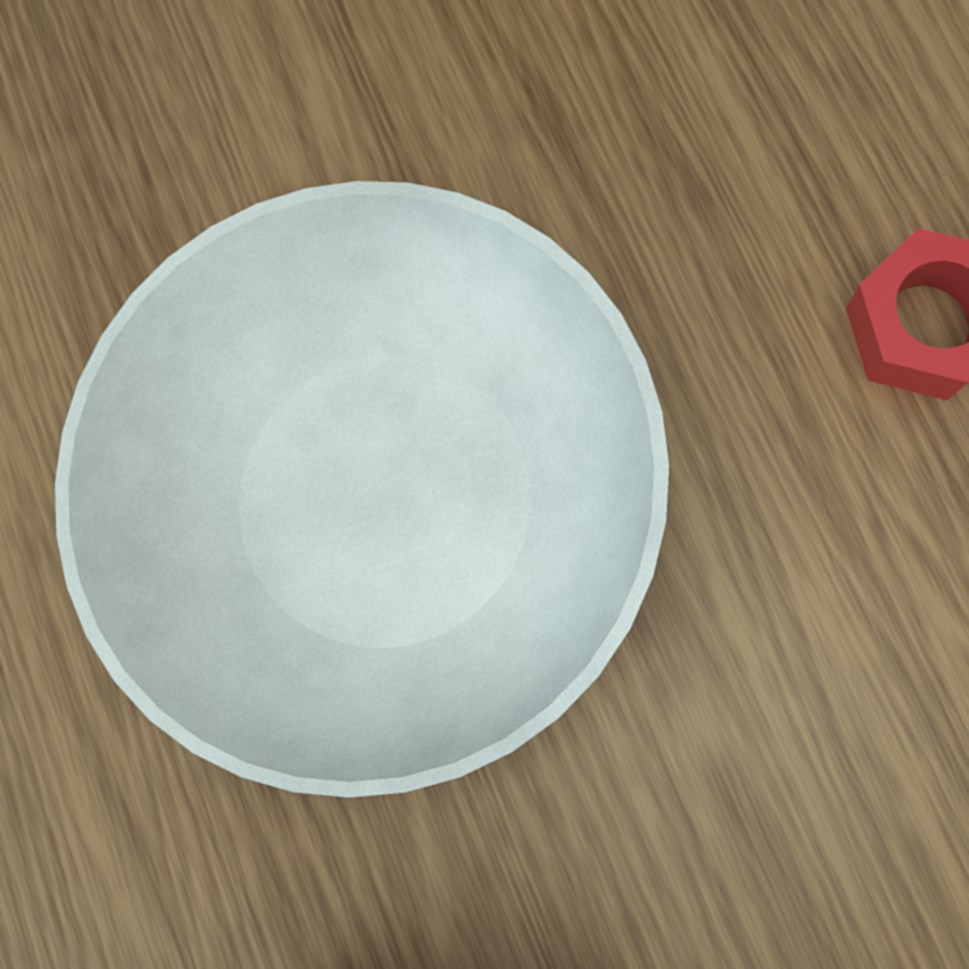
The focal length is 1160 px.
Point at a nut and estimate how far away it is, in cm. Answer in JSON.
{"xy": [885, 330], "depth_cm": 25.8}
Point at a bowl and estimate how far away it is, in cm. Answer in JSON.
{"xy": [361, 488], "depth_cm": 27.9}
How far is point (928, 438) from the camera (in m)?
0.269
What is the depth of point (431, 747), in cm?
24.3
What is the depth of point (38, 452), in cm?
29.4
